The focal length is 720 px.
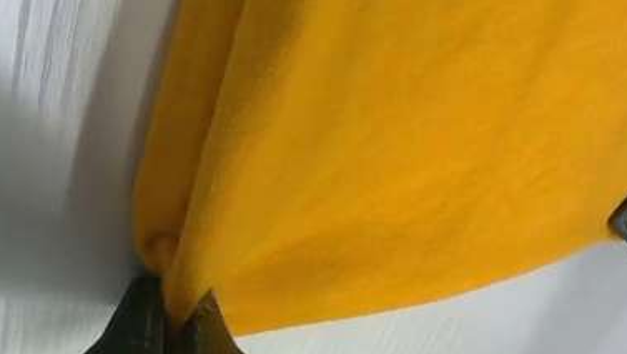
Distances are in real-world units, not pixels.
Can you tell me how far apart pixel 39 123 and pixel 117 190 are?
2.2 cm

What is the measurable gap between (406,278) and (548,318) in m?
0.152

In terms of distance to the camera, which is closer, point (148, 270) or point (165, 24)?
point (165, 24)

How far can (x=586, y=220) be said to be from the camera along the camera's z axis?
27.6 cm

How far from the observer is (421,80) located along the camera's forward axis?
0.160 m

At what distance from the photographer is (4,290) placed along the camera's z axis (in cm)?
11.8

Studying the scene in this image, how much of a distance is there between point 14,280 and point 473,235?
0.455 feet

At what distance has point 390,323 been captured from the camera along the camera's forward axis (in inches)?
9.06

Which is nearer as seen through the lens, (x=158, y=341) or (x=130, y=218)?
(x=158, y=341)

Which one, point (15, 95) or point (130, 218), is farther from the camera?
point (130, 218)

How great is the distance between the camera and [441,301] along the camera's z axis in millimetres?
247

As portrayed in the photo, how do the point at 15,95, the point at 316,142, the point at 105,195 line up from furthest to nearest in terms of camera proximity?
the point at 316,142 > the point at 105,195 > the point at 15,95

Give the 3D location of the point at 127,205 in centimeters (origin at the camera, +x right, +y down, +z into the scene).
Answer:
(-3.4, 0.5, 12.8)

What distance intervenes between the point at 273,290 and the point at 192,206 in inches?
1.64

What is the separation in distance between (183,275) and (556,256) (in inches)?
7.15

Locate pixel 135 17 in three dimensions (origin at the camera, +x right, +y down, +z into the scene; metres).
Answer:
(-0.028, -0.025, 0.109)

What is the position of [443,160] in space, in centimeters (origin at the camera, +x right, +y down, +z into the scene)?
(3.0, -0.4, 18.4)

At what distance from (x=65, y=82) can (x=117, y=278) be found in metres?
0.046

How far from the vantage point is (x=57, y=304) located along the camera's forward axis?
129 mm

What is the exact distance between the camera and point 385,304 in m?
0.205

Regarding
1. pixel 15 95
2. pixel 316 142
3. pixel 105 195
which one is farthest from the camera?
pixel 316 142

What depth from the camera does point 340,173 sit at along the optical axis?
156 mm

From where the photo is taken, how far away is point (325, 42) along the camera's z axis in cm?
13.0
